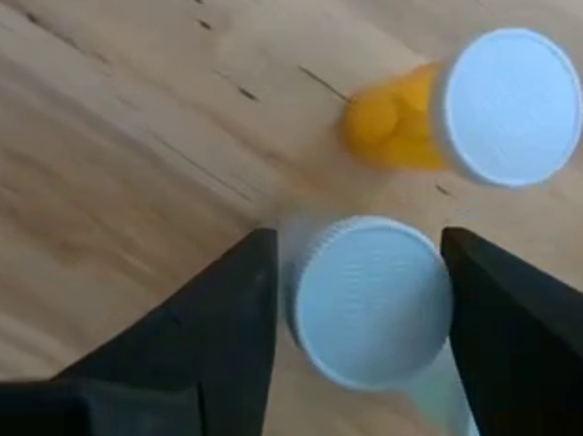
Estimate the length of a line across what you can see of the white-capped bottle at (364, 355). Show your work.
Real size ~ 2.1 cm
Edge pixels: (316, 366), (448, 338)
Apparent size = sqrt((448 - 316)**2 + (366 - 338)**2) = 135 px
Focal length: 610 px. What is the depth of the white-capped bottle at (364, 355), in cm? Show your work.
Depth = focal length * real size / apparent size = 610 * 2.1 / 135 = 9.5 cm
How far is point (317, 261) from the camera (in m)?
0.091
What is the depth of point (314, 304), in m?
0.090
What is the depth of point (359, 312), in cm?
9.1
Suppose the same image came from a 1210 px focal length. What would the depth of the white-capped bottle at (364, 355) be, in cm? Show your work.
Depth = focal length * real size / apparent size = 1210 * 2.1 / 135 = 18.8 cm
